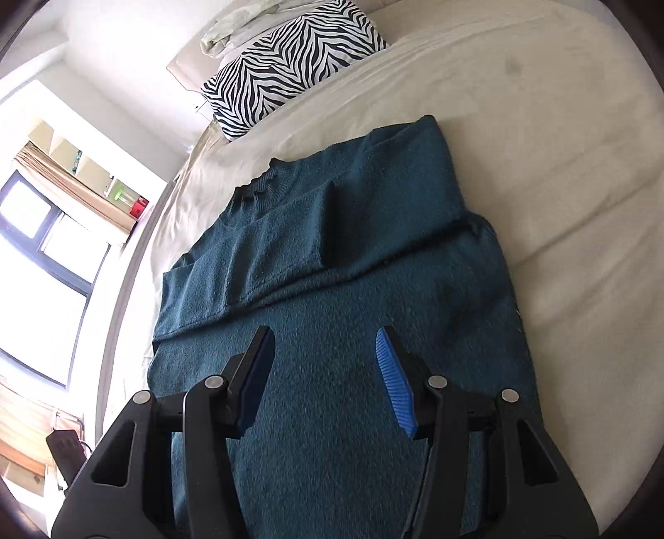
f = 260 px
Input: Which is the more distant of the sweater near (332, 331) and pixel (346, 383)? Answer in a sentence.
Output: Between pixel (346, 383) and the sweater near (332, 331), the one that lies farther from the camera is the sweater near (332, 331).
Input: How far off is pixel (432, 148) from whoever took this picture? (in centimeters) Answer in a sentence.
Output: The camera depth at pixel (432, 148) is 21.6 centimeters.
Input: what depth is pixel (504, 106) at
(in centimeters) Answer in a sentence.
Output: From the lens, pixel (504, 106) is about 19.1 centimeters away.
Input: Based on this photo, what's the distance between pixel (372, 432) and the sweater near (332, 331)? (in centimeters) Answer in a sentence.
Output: A string stretched from pixel (372, 432) to the sweater near (332, 331) would measure 8.5 centimeters.
